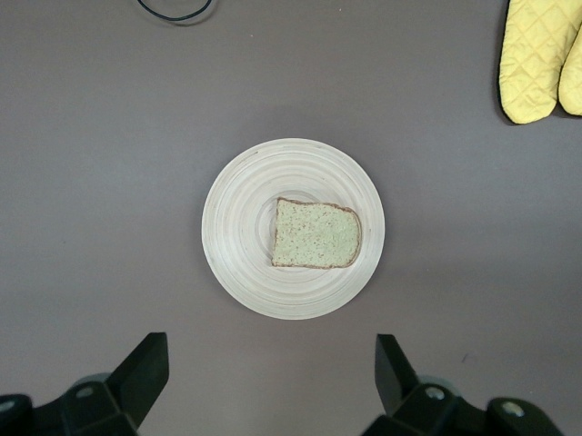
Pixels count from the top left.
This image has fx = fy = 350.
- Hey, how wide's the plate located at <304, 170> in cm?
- 30.1cm.
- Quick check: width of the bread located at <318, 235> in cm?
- 14.1cm.
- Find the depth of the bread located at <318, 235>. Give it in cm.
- 59.2cm.
